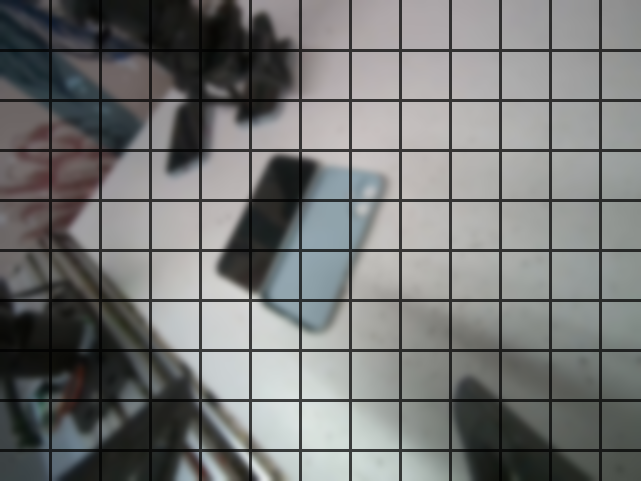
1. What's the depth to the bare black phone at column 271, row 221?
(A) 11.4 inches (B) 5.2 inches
A
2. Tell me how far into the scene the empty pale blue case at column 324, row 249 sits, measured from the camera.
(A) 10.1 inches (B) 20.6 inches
A
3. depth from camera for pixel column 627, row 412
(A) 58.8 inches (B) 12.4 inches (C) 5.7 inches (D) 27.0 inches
C
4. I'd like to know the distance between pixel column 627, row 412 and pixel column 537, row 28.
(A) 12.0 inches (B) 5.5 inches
A
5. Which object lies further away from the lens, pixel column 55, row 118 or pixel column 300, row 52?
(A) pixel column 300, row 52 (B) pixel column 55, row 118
B
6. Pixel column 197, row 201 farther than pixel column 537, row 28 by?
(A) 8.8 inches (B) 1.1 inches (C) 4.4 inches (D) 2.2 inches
C
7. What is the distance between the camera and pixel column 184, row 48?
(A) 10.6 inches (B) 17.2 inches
A
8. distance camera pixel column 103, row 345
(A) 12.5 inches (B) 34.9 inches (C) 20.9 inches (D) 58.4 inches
A
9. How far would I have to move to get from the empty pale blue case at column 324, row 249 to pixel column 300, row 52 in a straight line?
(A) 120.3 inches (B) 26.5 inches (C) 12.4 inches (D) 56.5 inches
C
